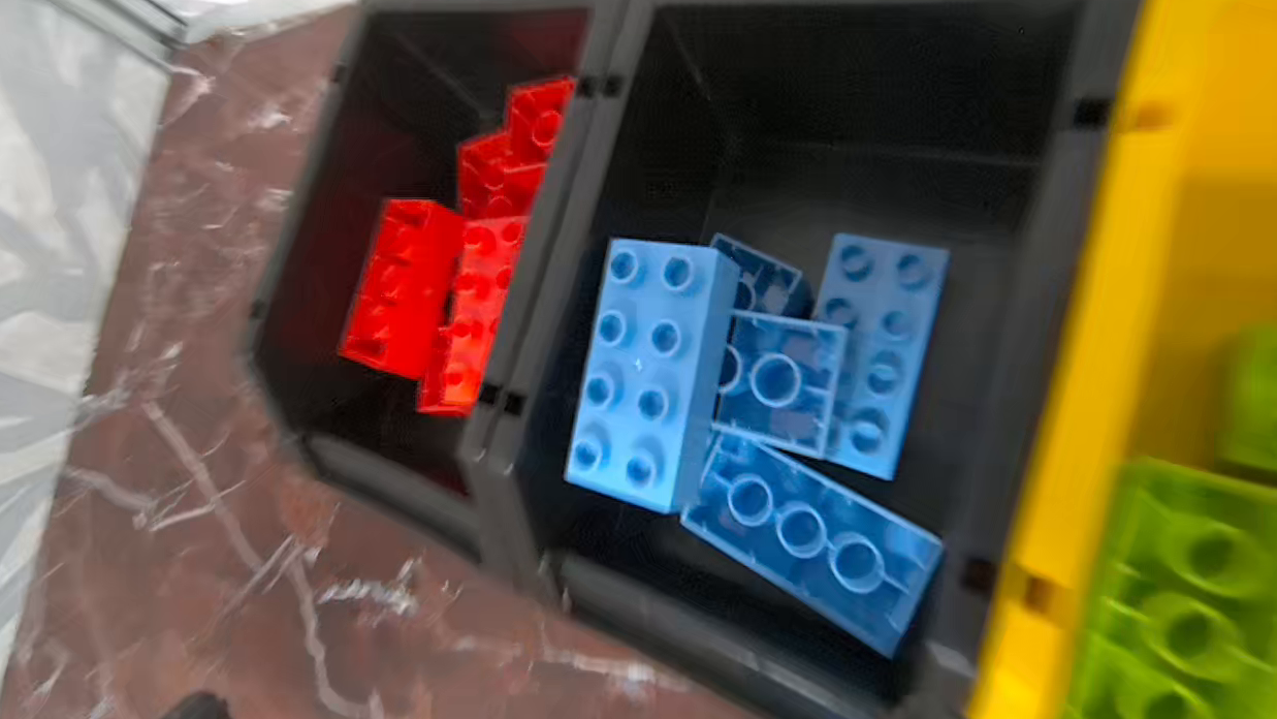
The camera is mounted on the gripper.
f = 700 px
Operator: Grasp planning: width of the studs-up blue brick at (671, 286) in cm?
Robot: 3.6 cm
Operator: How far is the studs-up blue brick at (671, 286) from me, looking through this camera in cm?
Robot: 18.8 cm
